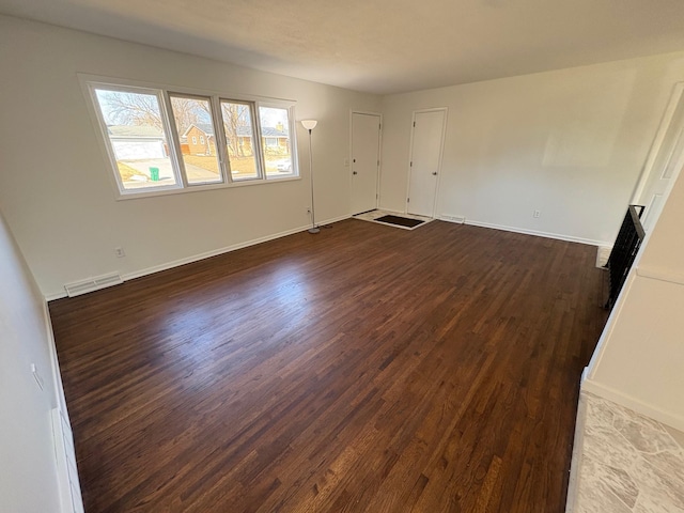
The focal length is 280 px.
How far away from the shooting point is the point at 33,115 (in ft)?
8.10

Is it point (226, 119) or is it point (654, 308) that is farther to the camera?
point (226, 119)

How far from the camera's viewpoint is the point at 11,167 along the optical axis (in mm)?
2443

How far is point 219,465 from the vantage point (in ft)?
4.57

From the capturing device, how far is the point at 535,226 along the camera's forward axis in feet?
15.5

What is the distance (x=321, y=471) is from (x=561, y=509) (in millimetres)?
1066

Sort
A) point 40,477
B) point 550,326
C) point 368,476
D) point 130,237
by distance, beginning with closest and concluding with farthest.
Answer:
point 40,477 → point 368,476 → point 550,326 → point 130,237

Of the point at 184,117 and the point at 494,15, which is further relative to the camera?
the point at 184,117

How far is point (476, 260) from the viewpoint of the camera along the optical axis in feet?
12.5

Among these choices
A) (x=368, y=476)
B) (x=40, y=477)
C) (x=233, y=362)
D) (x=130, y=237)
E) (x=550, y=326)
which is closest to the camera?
(x=40, y=477)

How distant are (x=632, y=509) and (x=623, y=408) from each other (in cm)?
60

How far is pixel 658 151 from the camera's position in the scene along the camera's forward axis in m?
3.58

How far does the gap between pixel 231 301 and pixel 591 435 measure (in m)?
2.82

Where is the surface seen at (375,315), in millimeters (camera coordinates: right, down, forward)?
(314, 553, 2584)

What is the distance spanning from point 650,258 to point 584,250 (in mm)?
3415

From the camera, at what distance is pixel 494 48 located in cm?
302

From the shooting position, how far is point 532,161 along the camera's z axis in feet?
14.7

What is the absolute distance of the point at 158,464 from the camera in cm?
140

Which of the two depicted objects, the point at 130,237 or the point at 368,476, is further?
the point at 130,237

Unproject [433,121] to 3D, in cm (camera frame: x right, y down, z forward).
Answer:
(176, -260, 533)

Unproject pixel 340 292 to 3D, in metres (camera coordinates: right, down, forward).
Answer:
(-0.02, 0.39, 2.99)

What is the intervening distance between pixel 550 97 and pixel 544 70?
400 mm

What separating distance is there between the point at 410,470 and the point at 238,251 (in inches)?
140
